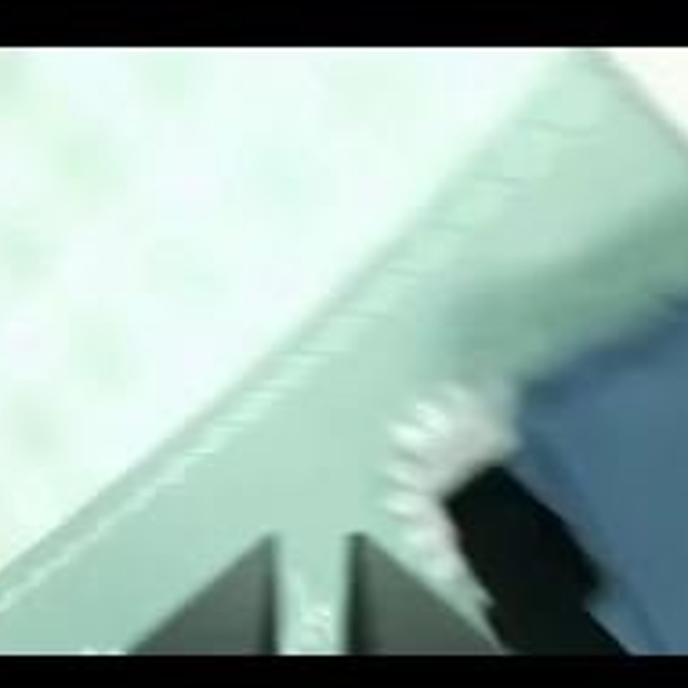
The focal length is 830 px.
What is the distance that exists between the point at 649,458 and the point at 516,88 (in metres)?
0.198

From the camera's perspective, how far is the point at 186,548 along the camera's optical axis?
522mm

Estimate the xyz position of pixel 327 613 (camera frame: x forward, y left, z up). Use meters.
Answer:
(0.495, 0.010, -0.164)

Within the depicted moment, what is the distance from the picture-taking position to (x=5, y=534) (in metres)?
0.565

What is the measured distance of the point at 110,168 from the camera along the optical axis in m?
0.508

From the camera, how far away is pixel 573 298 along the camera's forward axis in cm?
43.8

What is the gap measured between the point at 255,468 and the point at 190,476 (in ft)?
0.149

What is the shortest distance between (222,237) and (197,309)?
4.7 centimetres

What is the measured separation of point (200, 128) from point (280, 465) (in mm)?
204

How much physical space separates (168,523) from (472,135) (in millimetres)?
298

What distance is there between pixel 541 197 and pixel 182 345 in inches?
8.94

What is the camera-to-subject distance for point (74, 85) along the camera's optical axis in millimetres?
504

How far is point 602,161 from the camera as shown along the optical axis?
16.89 inches

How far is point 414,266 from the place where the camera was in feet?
1.516

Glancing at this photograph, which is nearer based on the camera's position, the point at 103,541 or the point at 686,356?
the point at 686,356

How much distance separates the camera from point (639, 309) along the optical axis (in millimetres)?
430

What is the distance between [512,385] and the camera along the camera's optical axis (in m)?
0.450

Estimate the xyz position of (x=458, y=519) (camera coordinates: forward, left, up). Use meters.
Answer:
(0.448, -0.062, -0.095)

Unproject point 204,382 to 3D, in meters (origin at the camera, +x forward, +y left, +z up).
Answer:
(0.510, 0.086, -0.024)
